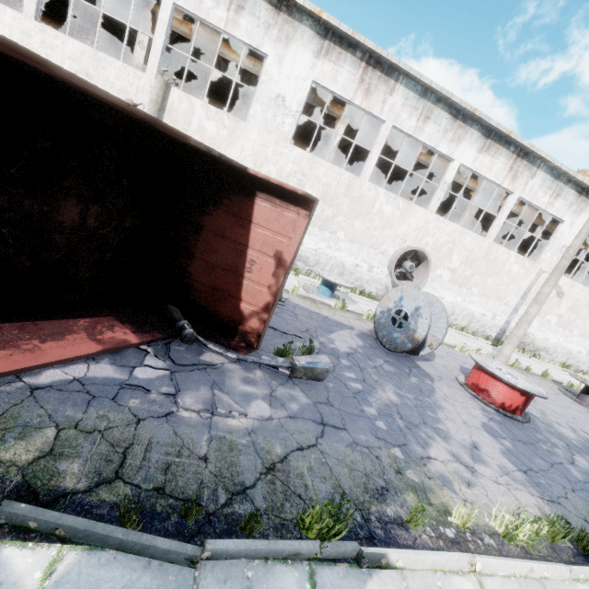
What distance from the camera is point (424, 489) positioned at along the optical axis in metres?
4.14

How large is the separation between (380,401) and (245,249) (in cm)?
405

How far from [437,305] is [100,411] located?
875 cm

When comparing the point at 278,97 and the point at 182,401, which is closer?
the point at 182,401

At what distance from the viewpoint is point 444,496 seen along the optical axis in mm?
4160

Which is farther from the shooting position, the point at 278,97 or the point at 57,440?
the point at 278,97

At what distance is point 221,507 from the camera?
2.83 m

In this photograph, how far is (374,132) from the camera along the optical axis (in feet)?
53.1

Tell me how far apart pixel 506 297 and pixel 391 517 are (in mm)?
18629

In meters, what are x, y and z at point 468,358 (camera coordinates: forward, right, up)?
(12.46, 7.38, -2.71)

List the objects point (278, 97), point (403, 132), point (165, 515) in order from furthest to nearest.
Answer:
point (403, 132) → point (278, 97) → point (165, 515)

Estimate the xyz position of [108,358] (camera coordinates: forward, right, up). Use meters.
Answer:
(4.11, -2.60, -0.89)

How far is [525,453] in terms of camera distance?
251 inches

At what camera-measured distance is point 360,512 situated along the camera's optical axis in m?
3.39

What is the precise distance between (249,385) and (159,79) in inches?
319

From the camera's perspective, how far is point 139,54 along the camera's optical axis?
529 inches

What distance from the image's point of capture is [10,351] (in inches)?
134

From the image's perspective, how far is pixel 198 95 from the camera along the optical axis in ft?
80.7

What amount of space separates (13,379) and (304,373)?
158 inches

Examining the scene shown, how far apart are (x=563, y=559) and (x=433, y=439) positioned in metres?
2.02

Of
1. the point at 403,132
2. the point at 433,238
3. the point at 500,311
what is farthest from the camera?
the point at 500,311

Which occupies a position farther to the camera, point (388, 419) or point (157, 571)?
point (388, 419)

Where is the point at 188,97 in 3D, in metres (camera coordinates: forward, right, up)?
(11.88, -4.29, 7.96)
